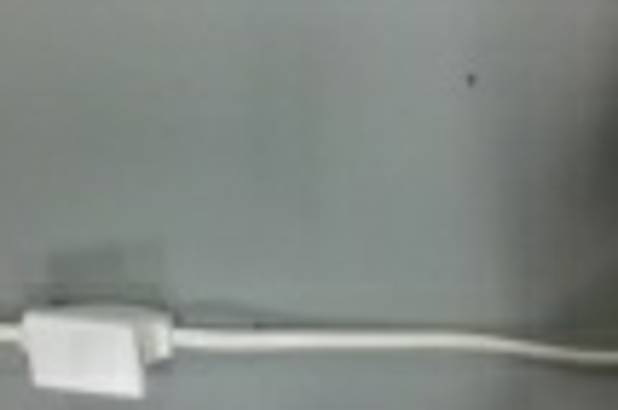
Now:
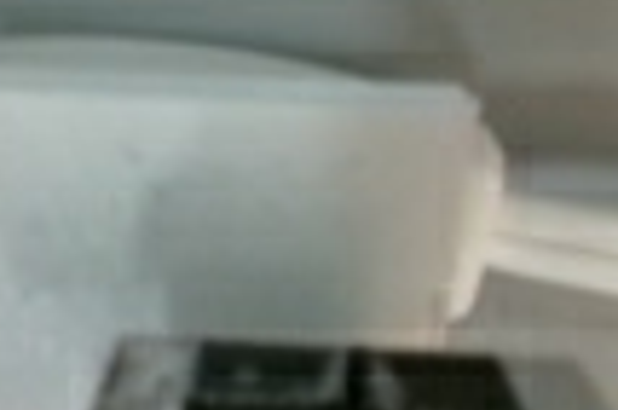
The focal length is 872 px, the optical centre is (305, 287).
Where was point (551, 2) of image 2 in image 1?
[175, 288]
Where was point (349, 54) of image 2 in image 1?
[135, 302]
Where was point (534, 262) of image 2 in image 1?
[178, 343]
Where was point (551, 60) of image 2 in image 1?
[179, 299]
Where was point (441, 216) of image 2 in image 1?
[147, 333]
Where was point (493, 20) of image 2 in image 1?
[164, 292]
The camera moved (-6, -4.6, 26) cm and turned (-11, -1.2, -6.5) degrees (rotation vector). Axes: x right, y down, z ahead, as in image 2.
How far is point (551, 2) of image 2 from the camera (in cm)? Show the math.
Match in image 1: (175, 288)
Lens distortion: small
Without the rotation = (175, 288) rotated by (11, 1.2, 6.5) degrees = (202, 105)
Shift in x = 202 - 551 = -349 px
Pixels from centre = 202 - 305 = -103 px
Depth = (focal length * move right - pixels from centre * move ahead) / shift = (872 * (-6) - (-103) * 26) / (-349) = (-5232 - (-2678)) / (-349) = -2554 / (-349) = 7.3 cm
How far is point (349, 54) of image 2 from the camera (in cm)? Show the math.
Match in image 1: (135, 302)
Lens distortion: small
Without the rotation = (135, 302) rotated by (11, 1.2, 6.5) degrees = (160, 115)
Shift in x = 160 - 349 = -189 px
Pixels from centre = 160 - 305 = -145 px
Depth = (focal length * move right - pixels from centre * move ahead) / shift = (872 * (-6) - (-145) * 26) / (-189) = (-5232 - (-3770)) / (-189) = -1462 / (-189) = 7.7 cm
